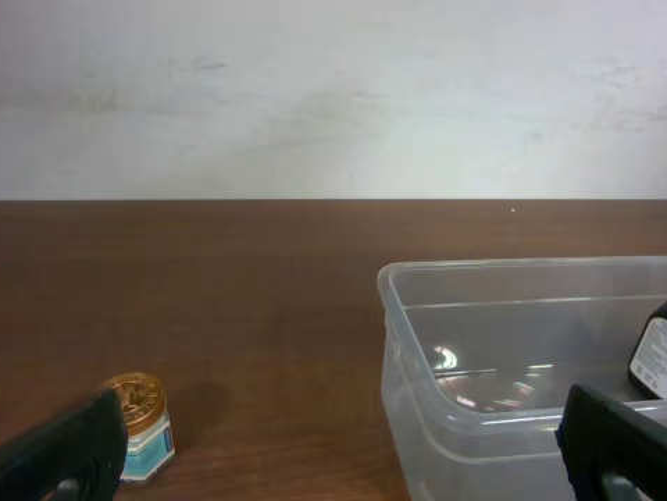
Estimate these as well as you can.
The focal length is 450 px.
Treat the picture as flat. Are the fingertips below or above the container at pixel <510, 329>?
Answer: Below
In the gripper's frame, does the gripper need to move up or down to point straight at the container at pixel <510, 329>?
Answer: Down
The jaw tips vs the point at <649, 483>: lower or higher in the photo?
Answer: Higher
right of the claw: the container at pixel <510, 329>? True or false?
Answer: True
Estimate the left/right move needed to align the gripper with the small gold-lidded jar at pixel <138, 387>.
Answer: Left by 11.6 cm
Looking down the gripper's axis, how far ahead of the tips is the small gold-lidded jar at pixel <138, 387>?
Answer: Approx. 11.9 cm
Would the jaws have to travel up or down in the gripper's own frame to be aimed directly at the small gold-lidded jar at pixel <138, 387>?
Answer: Down
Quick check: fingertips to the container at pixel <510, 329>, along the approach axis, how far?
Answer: Approx. 20.3 cm
